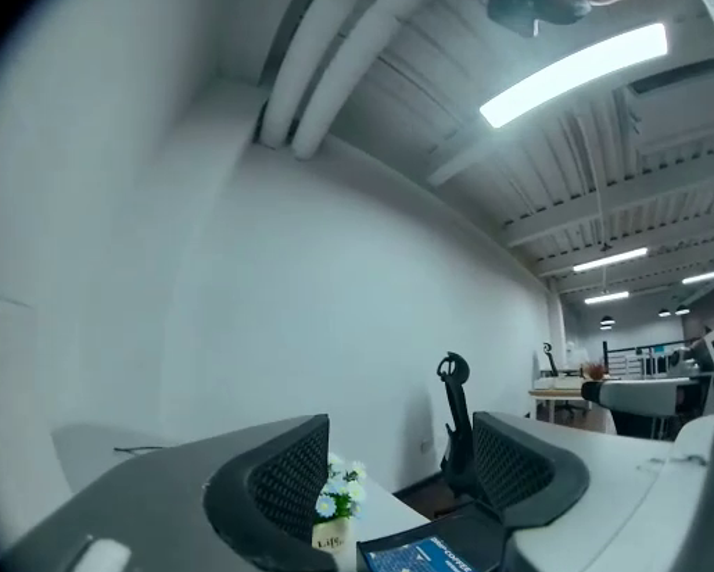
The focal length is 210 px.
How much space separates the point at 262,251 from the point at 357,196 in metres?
0.781

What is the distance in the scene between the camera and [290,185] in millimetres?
1277

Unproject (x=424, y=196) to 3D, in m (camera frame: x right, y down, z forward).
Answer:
(0.599, -0.834, 1.782)

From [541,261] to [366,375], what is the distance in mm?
3852

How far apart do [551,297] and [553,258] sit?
1.193 m

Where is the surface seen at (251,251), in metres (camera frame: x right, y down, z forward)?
(-0.566, -0.186, 1.090)

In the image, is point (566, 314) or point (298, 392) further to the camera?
point (566, 314)

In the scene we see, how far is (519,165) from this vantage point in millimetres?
1537

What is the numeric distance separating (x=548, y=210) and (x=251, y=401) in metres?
3.354

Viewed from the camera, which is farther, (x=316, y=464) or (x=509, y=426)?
(x=316, y=464)

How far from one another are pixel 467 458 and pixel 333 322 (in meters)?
1.031

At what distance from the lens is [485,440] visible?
65mm

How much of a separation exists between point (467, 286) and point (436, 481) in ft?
5.888

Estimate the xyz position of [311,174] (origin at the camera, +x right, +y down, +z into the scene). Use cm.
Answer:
(-32.5, -76.0, 136.2)

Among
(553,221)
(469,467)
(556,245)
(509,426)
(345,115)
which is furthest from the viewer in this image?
(556,245)

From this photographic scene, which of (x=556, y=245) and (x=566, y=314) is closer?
(x=556, y=245)

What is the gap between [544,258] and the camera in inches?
113.16

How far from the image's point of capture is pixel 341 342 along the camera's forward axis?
1.186m

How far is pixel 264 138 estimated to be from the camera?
121.4 centimetres

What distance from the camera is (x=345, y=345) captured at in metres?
1.192

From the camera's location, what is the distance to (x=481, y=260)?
2.119 m

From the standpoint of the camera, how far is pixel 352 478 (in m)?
0.278

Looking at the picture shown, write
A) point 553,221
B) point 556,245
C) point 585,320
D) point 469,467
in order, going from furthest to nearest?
point 585,320, point 556,245, point 553,221, point 469,467
